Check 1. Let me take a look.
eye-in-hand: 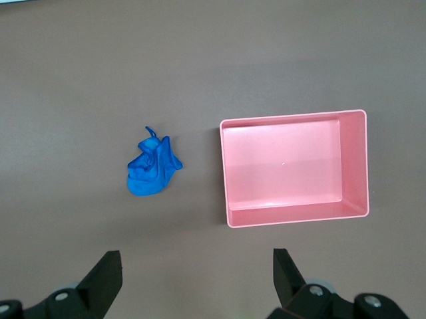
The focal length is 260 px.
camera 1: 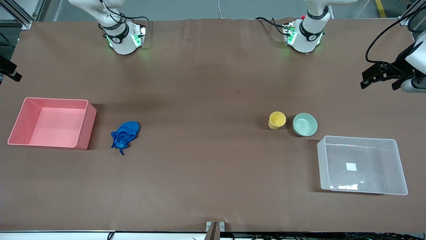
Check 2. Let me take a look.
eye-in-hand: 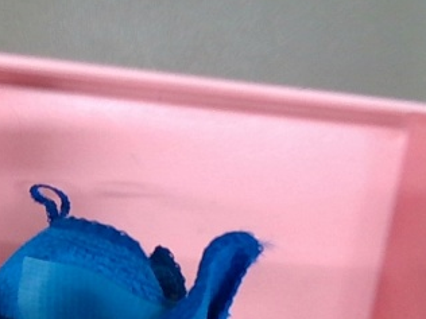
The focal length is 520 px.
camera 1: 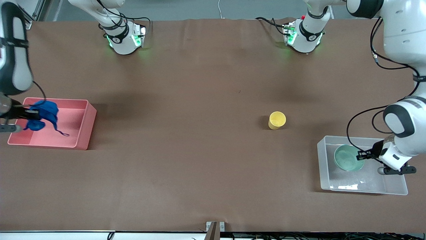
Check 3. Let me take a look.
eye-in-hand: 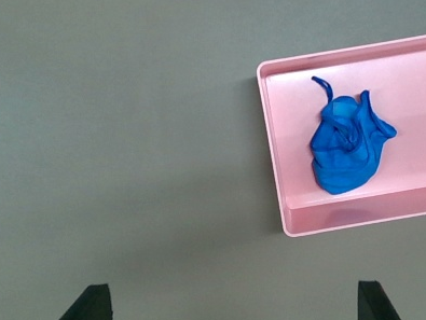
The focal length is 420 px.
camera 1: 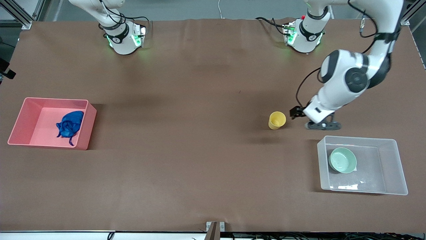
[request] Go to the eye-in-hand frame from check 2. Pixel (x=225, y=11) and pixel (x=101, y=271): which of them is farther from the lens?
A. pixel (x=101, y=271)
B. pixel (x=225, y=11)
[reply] B
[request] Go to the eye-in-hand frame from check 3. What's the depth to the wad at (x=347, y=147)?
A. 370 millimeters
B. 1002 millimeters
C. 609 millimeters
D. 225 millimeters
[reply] C
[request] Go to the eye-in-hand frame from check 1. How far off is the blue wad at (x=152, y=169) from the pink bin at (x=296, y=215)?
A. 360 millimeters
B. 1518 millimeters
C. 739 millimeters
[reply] A
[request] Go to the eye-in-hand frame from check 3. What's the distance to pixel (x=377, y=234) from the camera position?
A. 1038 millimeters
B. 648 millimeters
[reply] B
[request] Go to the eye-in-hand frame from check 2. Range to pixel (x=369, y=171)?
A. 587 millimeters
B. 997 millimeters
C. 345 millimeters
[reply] C
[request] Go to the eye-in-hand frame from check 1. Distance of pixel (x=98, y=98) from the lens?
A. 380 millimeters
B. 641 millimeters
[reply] B
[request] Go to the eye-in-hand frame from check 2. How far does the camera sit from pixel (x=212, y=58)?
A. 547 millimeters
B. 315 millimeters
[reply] B
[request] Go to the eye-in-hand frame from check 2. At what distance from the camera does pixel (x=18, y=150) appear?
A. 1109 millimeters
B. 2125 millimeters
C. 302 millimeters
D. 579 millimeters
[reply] C
